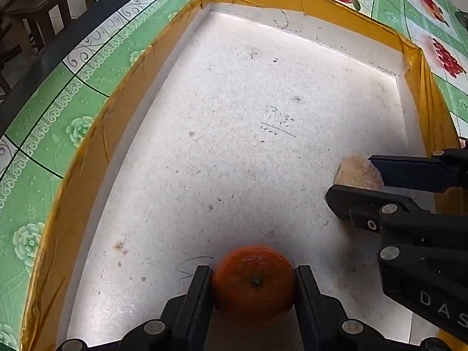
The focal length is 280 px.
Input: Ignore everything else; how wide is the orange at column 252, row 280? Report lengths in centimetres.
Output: That'd be about 3.2 centimetres.
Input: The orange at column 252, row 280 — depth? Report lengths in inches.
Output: Maybe 4.0 inches.
